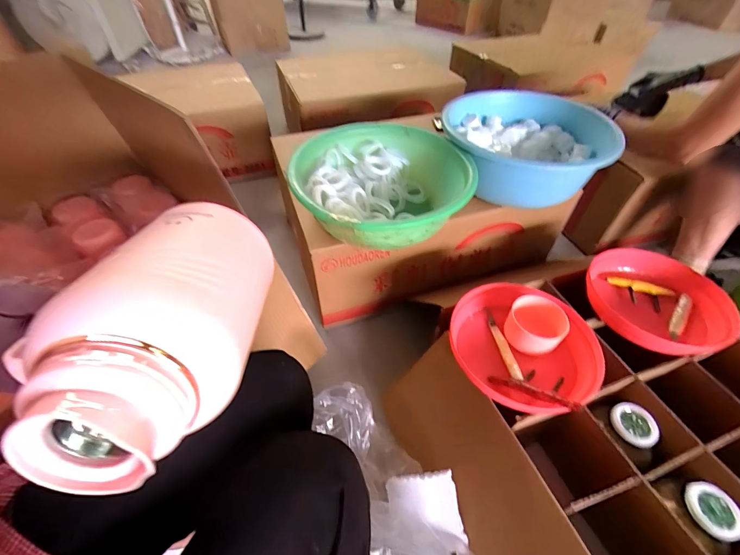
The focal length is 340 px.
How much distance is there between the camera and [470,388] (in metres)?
0.570

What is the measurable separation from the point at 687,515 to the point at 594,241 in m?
0.776

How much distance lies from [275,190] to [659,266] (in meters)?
1.129

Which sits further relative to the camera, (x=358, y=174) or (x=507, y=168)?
(x=358, y=174)

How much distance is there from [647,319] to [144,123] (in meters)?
1.147

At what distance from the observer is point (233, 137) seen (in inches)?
46.25

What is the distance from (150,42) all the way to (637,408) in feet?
9.703

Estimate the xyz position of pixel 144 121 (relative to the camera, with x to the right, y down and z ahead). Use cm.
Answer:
(-51.8, -35.9, 77.9)

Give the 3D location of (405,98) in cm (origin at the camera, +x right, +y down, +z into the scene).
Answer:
(13.4, -67.3, 127.2)

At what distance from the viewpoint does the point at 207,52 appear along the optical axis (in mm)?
2179

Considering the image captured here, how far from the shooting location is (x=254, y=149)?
46.67 inches

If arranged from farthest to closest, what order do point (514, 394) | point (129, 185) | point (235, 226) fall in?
point (129, 185)
point (514, 394)
point (235, 226)

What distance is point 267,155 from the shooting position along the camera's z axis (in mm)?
1196

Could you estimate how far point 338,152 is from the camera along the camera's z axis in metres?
0.749

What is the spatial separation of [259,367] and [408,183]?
590 millimetres

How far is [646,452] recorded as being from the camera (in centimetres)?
51.6

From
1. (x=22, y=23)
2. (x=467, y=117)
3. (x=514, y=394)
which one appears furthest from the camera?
(x=22, y=23)

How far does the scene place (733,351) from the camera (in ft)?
1.992

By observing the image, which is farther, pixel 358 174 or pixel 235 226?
pixel 358 174

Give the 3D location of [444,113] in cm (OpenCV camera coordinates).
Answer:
(20.5, -45.2, 93.1)

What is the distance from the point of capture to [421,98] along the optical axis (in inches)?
52.03

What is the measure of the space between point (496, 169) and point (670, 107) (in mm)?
857

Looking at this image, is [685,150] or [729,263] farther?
[729,263]
